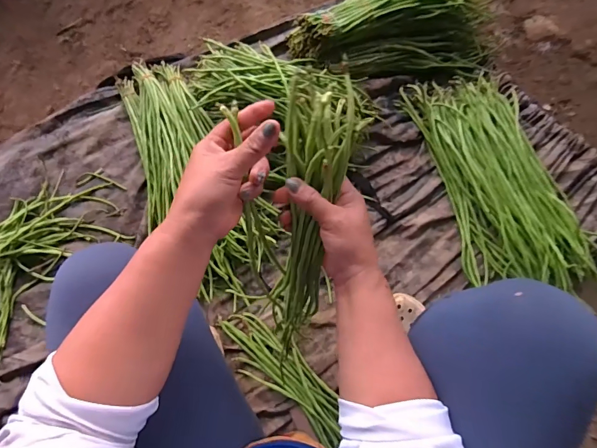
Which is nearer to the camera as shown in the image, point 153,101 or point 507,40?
point 153,101

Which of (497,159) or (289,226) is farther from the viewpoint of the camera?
(497,159)

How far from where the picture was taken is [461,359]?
0.366 metres

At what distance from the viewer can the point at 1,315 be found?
0.691m

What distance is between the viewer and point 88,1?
920 mm

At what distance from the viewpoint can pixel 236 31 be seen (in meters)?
0.924

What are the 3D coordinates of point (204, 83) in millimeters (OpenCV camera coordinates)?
(-201, -296, 769)

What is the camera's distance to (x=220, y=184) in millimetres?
331

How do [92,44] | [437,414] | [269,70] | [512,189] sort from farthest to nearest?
[92,44], [512,189], [269,70], [437,414]

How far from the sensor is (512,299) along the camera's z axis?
35.2 cm

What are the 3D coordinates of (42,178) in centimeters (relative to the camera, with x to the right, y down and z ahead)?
(-55.8, -9.9, 76.3)

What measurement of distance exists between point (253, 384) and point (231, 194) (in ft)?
1.704

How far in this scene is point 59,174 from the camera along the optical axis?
775 mm

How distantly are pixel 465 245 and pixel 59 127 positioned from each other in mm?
920

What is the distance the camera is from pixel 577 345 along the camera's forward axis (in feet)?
1.046

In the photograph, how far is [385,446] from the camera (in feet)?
1.102

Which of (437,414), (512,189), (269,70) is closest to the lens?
(437,414)

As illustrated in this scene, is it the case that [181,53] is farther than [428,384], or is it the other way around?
[181,53]

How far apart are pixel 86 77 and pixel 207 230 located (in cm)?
77.3

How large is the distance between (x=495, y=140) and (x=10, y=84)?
112.7cm

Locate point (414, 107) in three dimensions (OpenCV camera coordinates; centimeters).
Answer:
(26.4, -26.9, 88.2)

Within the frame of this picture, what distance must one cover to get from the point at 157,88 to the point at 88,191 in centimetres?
27.0

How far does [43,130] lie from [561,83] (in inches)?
47.67
